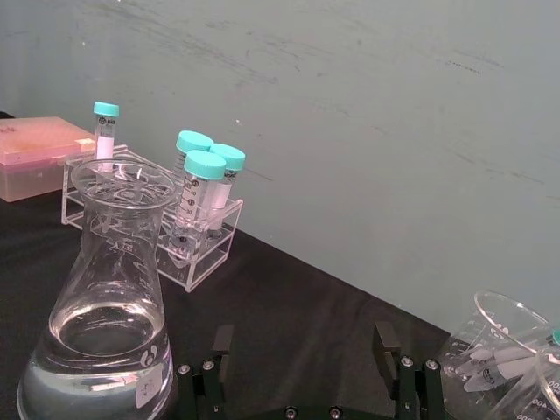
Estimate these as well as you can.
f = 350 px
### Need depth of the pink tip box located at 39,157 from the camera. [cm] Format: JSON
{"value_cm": 35.3}

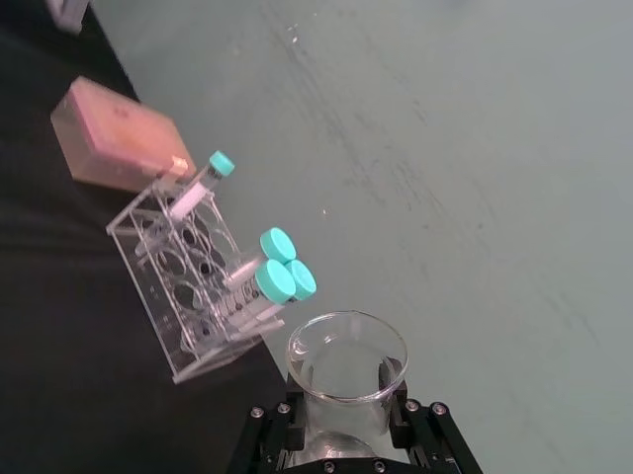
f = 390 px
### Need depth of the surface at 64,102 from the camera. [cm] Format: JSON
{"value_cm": 37.1}

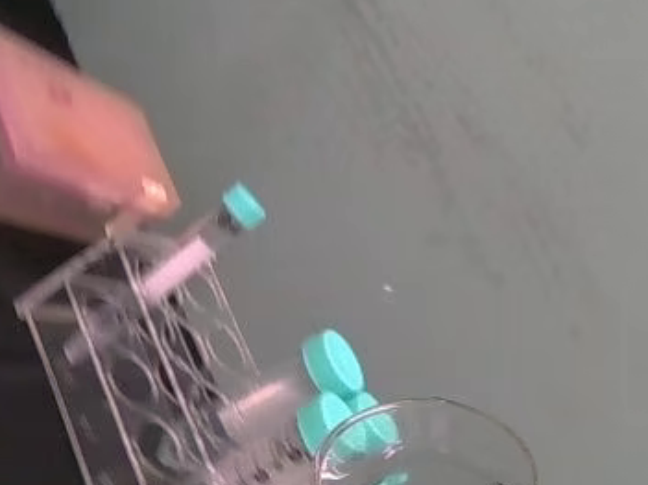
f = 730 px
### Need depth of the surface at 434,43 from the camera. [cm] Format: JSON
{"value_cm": 75.5}

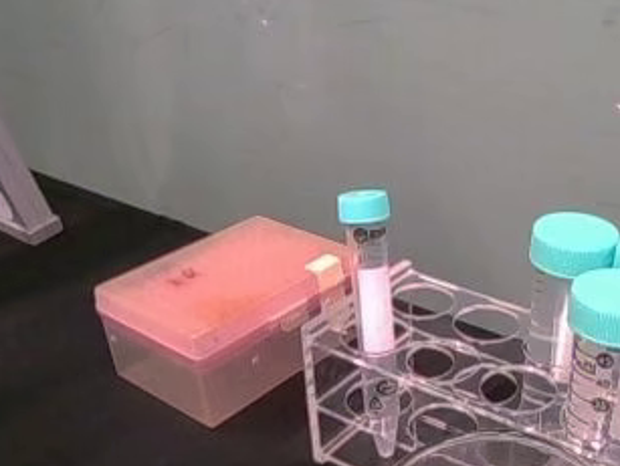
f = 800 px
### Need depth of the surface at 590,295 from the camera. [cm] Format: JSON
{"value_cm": 25.7}

